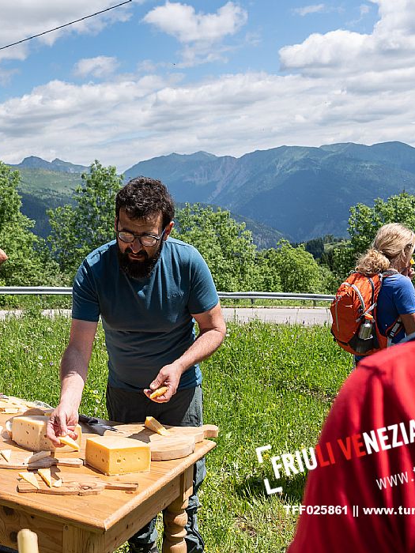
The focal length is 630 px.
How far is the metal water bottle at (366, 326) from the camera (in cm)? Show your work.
Edges: (367, 315), (365, 340)
Physical span ≈ 17.6 cm
Span in pixels = √((367 − 365)² + (340 − 315)²) = 25 px
Depth = focal length × physical span / span in pixels = 630 × 17.6 / 25 = 443.5 cm
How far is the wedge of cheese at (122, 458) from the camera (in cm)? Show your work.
Edges: (84, 454), (151, 454)
Physical span ≈ 29.2 cm
Span in pixels = 151 − 84 = 67 px
Depth = focal length × physical span / span in pixels = 630 × 29.2 / 67 = 274.6 cm
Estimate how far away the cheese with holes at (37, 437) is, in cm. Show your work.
Edges: (8, 431), (81, 432)
Physical span ≈ 34.6 cm
Span in pixels = √((81 − 8)² + (432 − 431)²) = 73 px
Depth = focal length × physical span / span in pixels = 630 × 34.6 / 73 = 298.6 cm
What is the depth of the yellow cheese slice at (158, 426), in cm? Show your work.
Edges: (145, 420), (170, 433)
Physical span ≈ 14.2 cm
Span in pixels = √((170 − 145)² + (433 − 420)²) = 28 px
Depth = focal length × physical span / span in pixels = 630 × 14.2 / 28 = 319.5 cm
